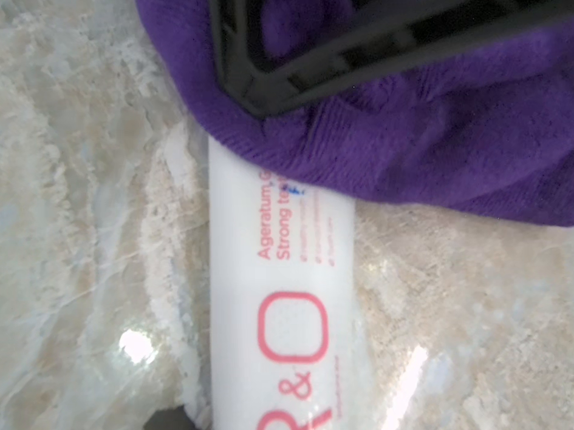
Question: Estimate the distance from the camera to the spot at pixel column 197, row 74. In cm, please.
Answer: 10

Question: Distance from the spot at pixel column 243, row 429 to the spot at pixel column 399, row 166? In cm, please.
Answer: 7

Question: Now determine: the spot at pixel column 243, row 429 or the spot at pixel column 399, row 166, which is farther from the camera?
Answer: spot at pixel column 399, row 166

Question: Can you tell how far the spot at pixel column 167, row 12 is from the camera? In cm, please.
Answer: 9

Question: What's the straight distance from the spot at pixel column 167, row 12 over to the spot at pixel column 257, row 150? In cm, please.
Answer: 4

